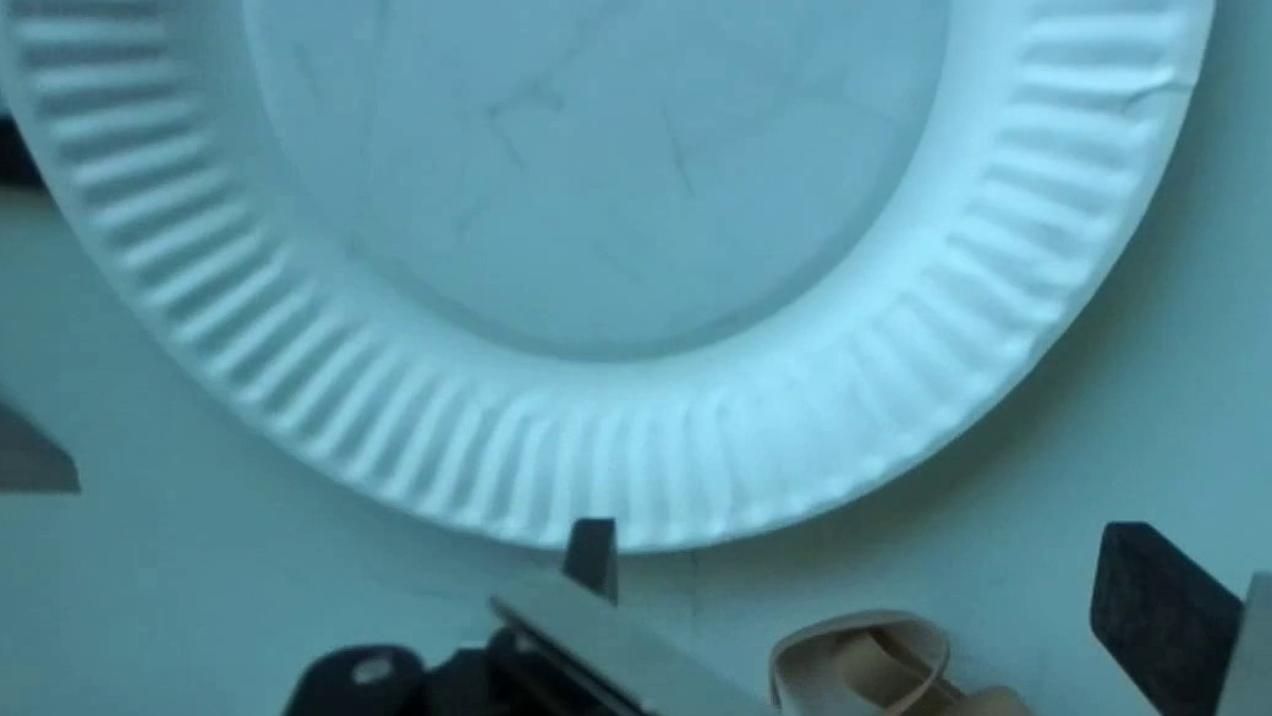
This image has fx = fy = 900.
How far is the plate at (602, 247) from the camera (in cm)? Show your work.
Actual size ~ 20.3 cm
Edges: (99, 265), (1111, 265)
Size in pixels = 1111 - 99 = 1012 px
Distance from the camera = focal length * actual size / size in pixels = 900 * 20.3 / 1012 = 18.1 cm
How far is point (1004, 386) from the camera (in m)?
0.179
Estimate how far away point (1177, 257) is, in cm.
18.8
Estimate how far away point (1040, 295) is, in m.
0.175
